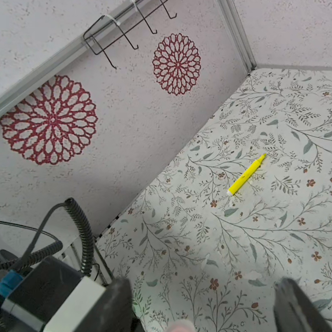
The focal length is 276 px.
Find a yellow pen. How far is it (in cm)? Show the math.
Pixel: (247, 174)
Edges: (228, 194), (266, 153)
Span in pixels = sqrt((266 - 228)^2 + (194 - 153)^2) = 56 px
Real span: about 12.3 cm
Distance = focal length * real span / span in pixels = 276 * 12.3 / 56 = 60.6 cm
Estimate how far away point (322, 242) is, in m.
0.442
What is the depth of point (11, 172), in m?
0.633
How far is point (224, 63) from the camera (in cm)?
94.7
